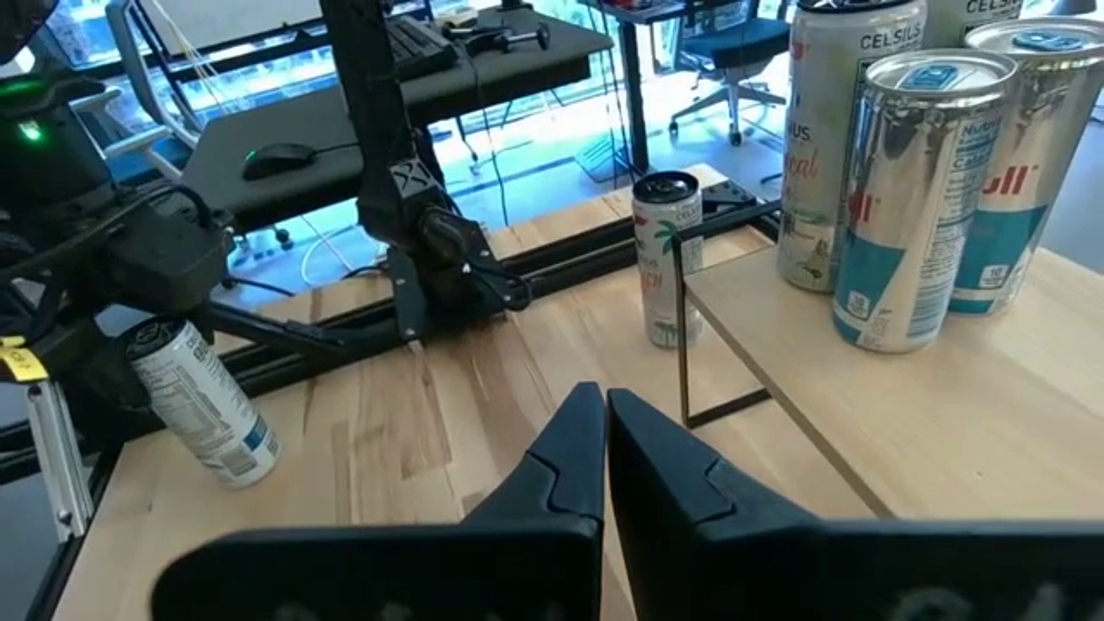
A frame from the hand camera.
the silver can seen at (937, 88) maximum length:
140 mm.
depth reading for the silver can seen at (937, 88):
218 mm.
the white can seen at (200, 404) maximum length:
160 mm.
